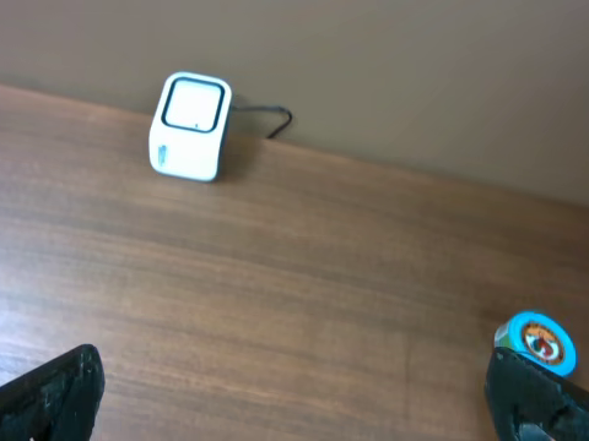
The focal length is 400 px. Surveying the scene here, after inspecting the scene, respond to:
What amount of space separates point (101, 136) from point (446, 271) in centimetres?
50.6

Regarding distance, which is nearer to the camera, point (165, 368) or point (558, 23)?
point (165, 368)

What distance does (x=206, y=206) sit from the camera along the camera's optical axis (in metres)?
0.513

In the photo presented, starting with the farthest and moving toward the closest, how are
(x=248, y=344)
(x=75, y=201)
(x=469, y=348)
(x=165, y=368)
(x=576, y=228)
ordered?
(x=576, y=228)
(x=75, y=201)
(x=469, y=348)
(x=248, y=344)
(x=165, y=368)

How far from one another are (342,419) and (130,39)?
54.1 centimetres

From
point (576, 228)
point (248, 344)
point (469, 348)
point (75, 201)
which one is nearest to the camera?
point (248, 344)

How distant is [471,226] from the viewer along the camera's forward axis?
0.574m

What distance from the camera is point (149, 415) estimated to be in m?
0.346

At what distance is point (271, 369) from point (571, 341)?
1.076 ft

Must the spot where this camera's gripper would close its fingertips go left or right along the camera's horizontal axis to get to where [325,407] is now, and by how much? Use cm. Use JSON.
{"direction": "right", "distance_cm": 3.0}

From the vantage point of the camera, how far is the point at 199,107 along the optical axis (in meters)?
0.517

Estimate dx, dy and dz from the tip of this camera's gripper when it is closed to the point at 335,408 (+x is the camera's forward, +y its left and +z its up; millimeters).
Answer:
(283, -39, -144)

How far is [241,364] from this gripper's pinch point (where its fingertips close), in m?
0.317

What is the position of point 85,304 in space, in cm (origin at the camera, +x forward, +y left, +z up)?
(40.1, 21.2, -8.5)

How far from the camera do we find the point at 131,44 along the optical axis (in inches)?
21.63

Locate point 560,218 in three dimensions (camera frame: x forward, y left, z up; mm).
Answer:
(620, -417, 3)

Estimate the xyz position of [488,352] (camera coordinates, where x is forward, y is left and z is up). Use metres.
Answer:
(0.444, -0.218, -0.148)

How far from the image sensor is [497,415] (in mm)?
90

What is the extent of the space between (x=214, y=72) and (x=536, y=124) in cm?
46.7

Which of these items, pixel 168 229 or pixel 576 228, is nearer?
pixel 168 229

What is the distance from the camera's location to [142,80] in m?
0.588

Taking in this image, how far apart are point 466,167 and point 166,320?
1.650 ft

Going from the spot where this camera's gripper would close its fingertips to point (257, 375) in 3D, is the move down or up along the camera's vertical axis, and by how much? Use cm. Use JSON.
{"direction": "down", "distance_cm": 11.6}

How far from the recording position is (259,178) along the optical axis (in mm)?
561

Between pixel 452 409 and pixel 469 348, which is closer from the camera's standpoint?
pixel 452 409

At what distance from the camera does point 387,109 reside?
0.577 m

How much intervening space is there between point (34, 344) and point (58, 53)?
1.395ft
